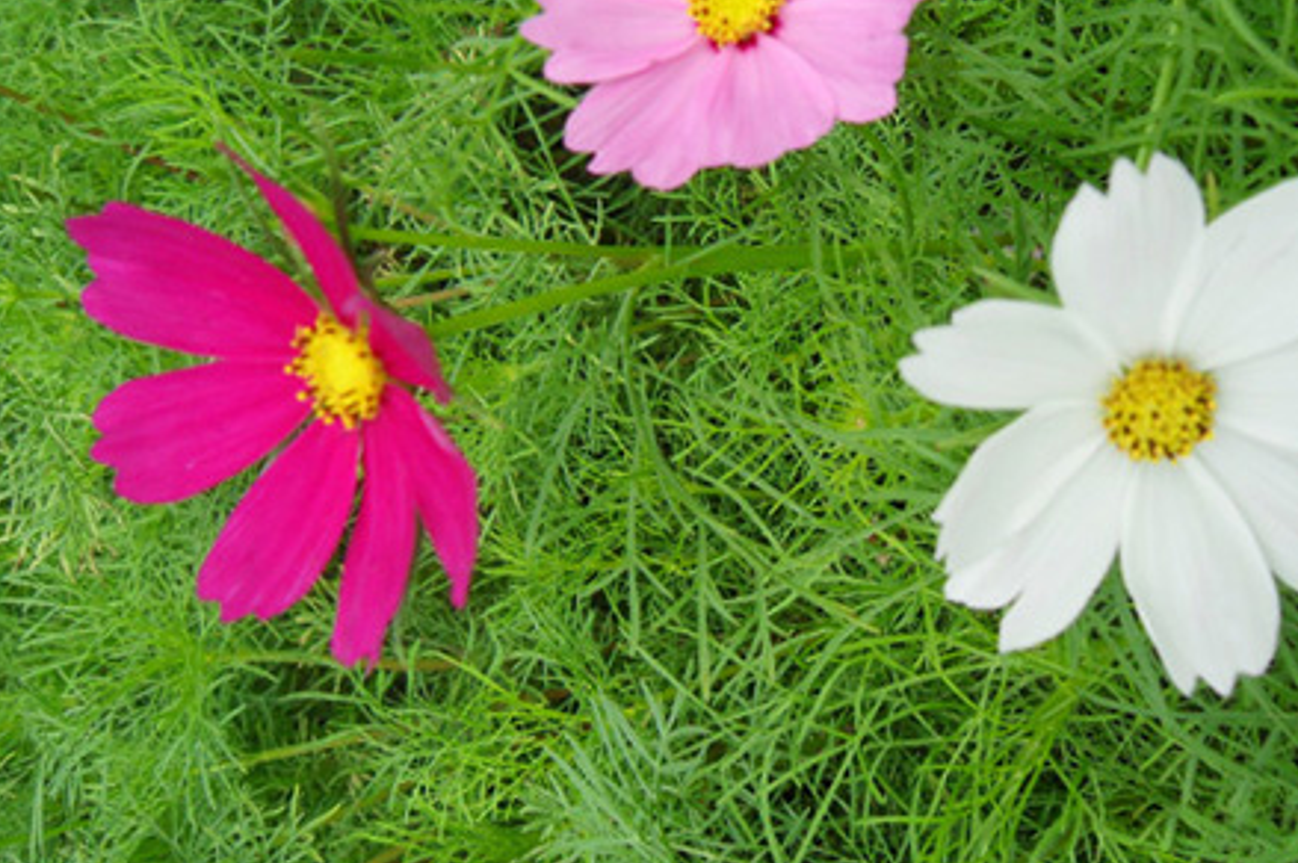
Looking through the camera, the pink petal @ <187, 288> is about 26.0 centimetres away.
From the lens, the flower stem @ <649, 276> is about 25.2 centimetres away.
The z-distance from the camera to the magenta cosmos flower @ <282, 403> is 27.7 centimetres.
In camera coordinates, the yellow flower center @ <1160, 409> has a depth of 22.7 centimetres.
